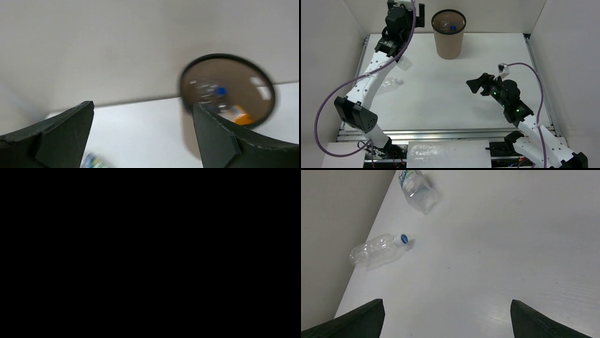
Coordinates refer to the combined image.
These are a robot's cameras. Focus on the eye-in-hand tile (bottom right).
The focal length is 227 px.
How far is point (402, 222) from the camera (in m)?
0.660
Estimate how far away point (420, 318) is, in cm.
47.1
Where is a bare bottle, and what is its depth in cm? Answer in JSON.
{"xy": [378, 250], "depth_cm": 61.9}
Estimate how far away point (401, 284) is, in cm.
55.8
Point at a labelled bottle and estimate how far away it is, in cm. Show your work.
Location: (417, 187)
Edges: (406, 199), (427, 179)
Span in the image = √((427 - 406)² + (199 - 179)²) = 29 px
Actual span ≈ 7.9 cm
Depth = focal length × actual span / span in the image = 227 × 7.9 / 29 = 61.8 cm
